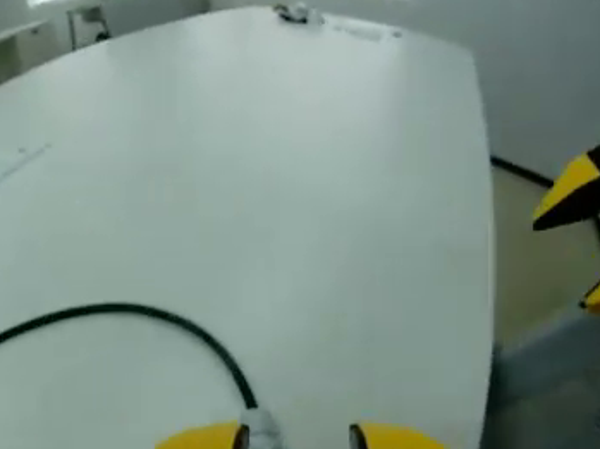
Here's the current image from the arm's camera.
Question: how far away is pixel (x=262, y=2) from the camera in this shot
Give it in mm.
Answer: Somewhere near 2054 millimeters.

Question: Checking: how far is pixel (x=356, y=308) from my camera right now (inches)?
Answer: 9.9 inches, roughly.

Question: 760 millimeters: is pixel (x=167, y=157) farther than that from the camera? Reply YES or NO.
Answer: NO

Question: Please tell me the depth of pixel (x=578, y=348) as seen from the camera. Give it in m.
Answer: I'd estimate 0.190 meters.

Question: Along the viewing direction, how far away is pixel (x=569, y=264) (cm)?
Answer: 144.7 centimeters from the camera.

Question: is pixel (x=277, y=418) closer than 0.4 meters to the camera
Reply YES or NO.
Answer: YES

